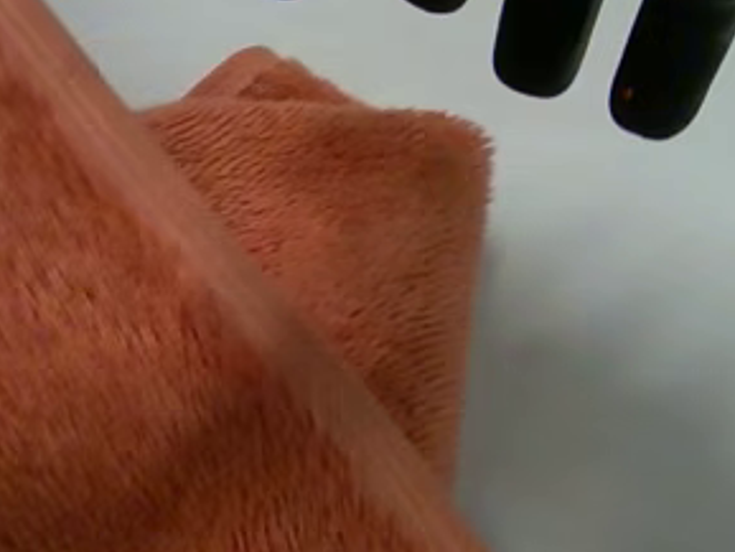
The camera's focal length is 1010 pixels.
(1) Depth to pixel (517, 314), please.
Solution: 9.0 inches.
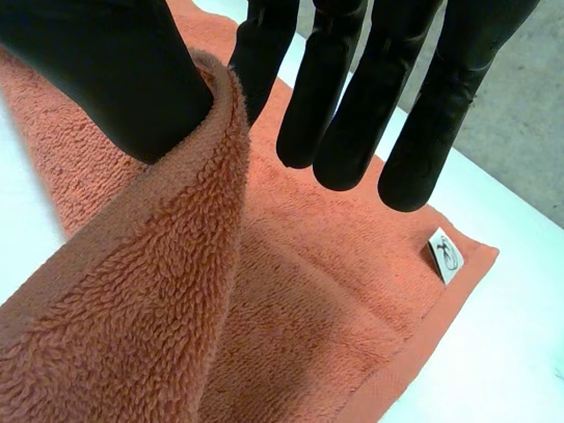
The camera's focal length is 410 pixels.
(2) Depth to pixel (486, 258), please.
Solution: 12.8 inches.
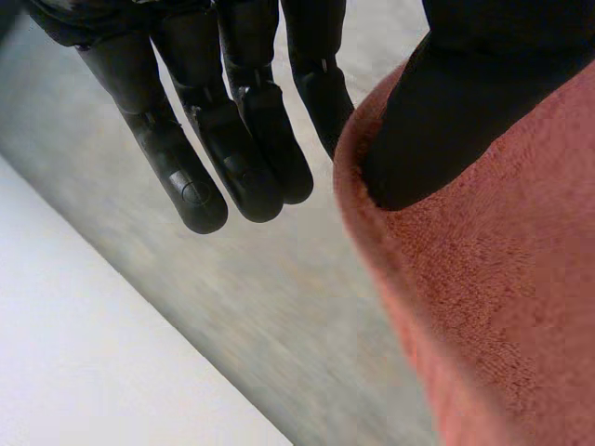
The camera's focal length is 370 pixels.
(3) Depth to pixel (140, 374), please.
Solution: 21.6 inches.
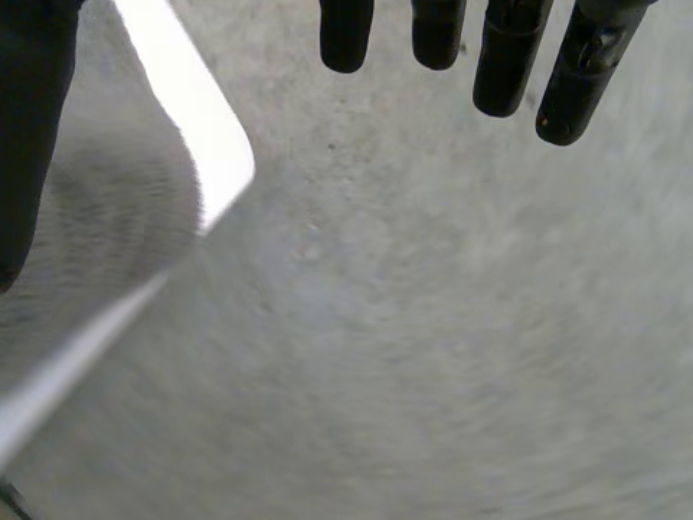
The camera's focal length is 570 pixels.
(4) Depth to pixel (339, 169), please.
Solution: 21.5 inches.
